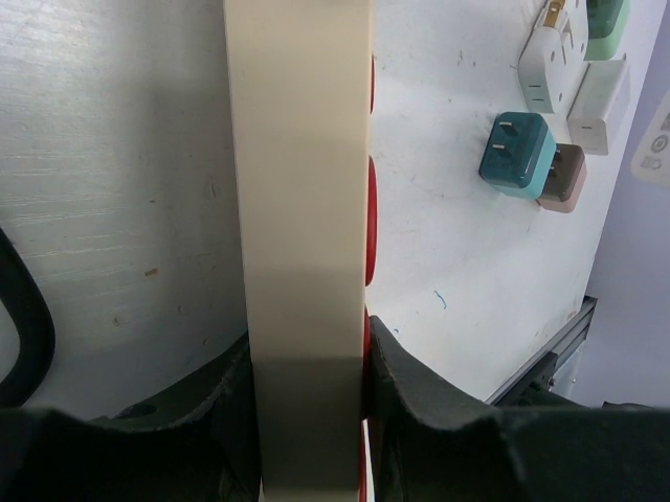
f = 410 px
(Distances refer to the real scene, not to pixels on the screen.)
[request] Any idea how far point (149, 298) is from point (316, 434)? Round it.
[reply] approximately 6 cm
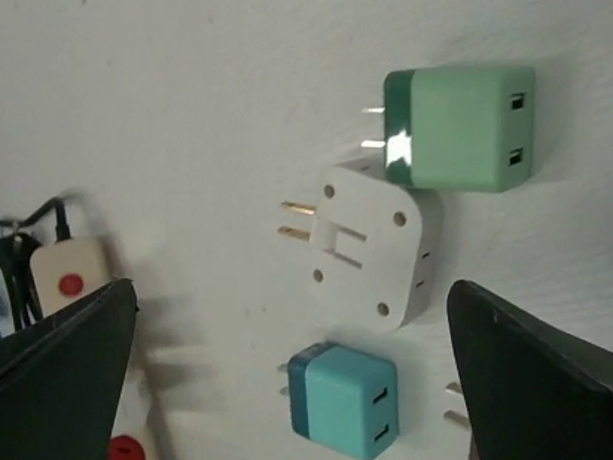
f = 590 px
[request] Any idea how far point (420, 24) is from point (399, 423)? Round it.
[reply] approximately 17 cm
